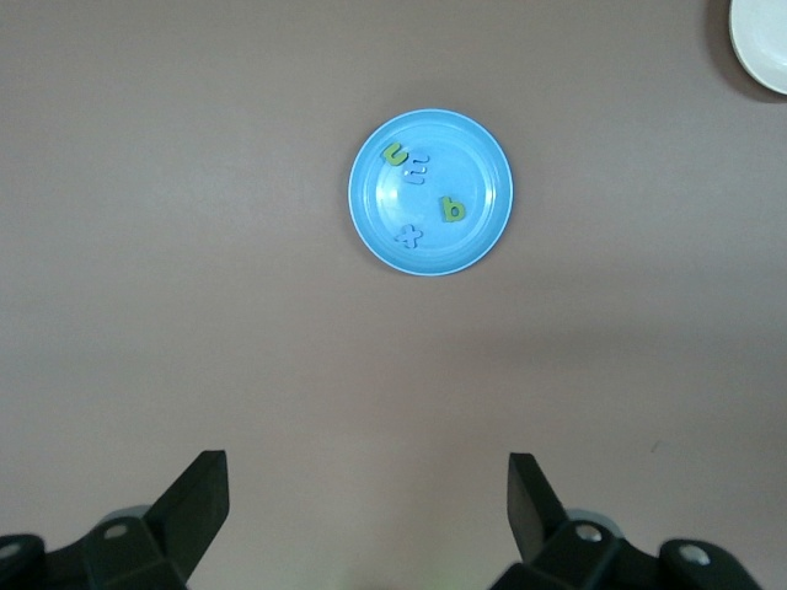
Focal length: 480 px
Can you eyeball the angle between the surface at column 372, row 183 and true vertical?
70°

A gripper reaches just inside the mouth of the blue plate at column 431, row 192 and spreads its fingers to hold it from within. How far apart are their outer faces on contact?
187 mm

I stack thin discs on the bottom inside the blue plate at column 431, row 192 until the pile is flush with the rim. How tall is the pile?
20 mm

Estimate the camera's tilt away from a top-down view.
9°

